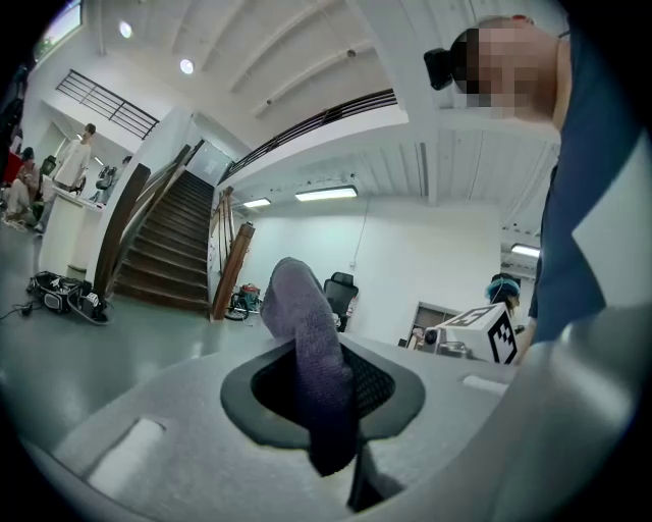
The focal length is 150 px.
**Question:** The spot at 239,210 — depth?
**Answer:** 4.83 m.

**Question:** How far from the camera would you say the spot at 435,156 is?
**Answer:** 1.18 m.

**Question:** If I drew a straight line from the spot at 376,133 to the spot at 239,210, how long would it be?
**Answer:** 5.01 m.

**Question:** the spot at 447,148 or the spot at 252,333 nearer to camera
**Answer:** The spot at 447,148.

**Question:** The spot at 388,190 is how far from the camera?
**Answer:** 2.24 m.

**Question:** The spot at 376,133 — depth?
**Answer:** 1.22 m.

